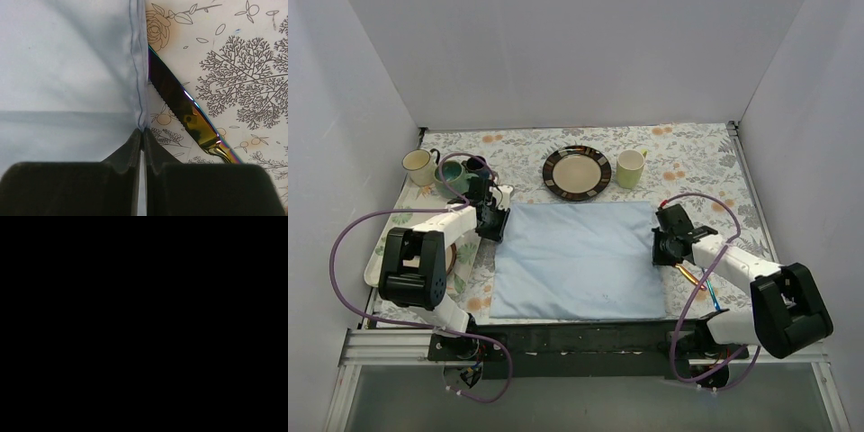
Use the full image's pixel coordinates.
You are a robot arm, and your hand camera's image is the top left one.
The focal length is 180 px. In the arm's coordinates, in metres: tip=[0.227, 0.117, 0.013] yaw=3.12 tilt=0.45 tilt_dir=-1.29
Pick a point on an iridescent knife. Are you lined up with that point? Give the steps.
Iridescent knife: pixel (180, 108)
Spot straight below the gripper: (142, 131)
Offset right in the picture: about 0.030 m
Offset up in the picture: about 0.023 m
Picture right, in the arm's axes = (cos(yaw), sin(yaw)) = (cos(3.12), sin(3.12)) = (-1.000, 0.022)
Picture up, in the arm's axes = (-sin(yaw), cos(yaw)) = (-0.022, -1.000)
Move = offset right * picture right + offset up * picture up = 0.030 * (-1.000, 0.022) + 0.023 * (-0.022, -1.000) = (-0.031, -0.022) m
New position = tip + move = (0.227, 0.117) + (-0.031, -0.022) = (0.196, 0.095) m
Distance to move = sqrt((-0.031)^2 + (-0.022)^2) = 0.038 m
Lined up (within 0.02 m)? 0.038 >= 0.02, so no
